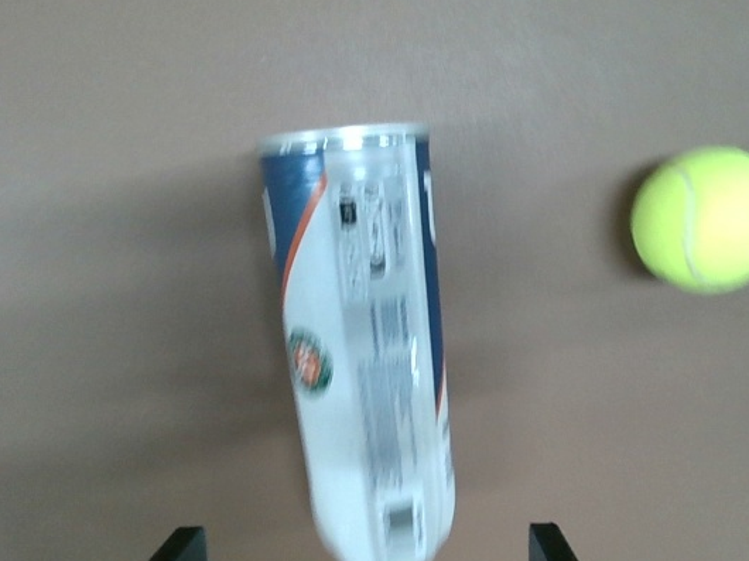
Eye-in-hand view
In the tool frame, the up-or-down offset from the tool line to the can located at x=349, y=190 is 4 in up.
